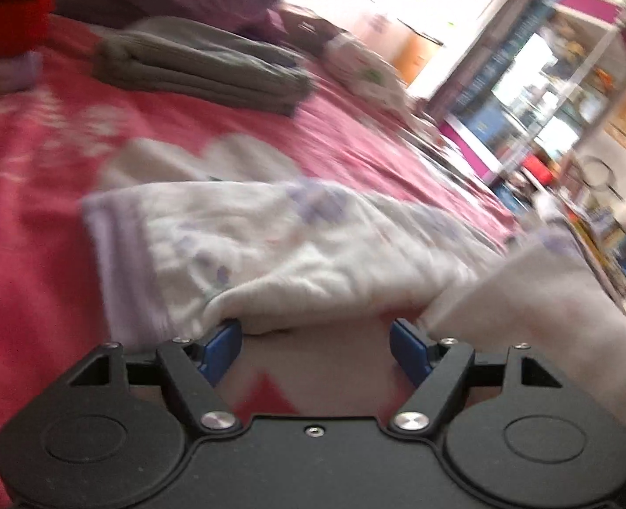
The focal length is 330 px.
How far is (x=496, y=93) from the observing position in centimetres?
168.0

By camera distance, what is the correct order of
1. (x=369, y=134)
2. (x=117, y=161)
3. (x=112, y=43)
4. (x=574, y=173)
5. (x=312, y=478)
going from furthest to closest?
1. (x=574, y=173)
2. (x=369, y=134)
3. (x=112, y=43)
4. (x=117, y=161)
5. (x=312, y=478)

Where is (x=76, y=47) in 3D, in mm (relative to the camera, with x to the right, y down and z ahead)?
(-256, -221, 228)

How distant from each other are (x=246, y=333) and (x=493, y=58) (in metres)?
2.32

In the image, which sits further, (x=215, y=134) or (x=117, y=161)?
(x=215, y=134)

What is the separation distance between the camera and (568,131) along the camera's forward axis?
1382mm

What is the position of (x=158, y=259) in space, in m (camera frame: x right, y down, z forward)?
(-0.065, 0.002, 0.128)

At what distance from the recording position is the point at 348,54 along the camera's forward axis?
598mm

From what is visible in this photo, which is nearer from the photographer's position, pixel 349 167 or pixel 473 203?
pixel 349 167

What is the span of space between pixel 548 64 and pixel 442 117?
2.817 ft

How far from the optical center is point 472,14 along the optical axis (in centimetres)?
160.6

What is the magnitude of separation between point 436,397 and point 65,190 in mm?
199

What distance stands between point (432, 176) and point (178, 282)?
50.8cm

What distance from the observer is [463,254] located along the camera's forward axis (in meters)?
0.31

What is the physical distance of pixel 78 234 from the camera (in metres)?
0.14

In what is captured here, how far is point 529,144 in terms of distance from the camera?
1460 millimetres

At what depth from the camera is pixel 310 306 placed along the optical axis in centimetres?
15.3

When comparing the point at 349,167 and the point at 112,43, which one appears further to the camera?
the point at 349,167

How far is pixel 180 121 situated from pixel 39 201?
139mm

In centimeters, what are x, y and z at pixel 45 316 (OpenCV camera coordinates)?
(-11.6, 2.7, 10.6)

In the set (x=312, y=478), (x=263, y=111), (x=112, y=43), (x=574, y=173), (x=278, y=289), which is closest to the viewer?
(x=312, y=478)

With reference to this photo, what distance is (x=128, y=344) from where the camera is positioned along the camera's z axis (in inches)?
4.41

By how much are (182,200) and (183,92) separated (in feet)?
0.58
